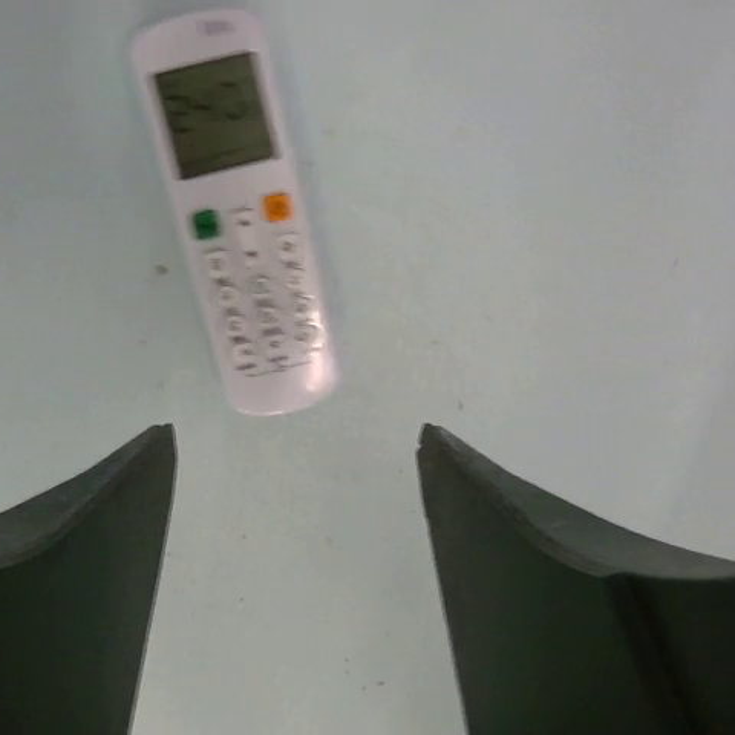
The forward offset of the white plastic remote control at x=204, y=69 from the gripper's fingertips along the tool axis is 145 mm.
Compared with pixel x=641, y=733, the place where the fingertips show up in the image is higher.
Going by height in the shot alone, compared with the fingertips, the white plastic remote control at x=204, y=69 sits higher.
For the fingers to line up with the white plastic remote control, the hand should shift 35 mm left.
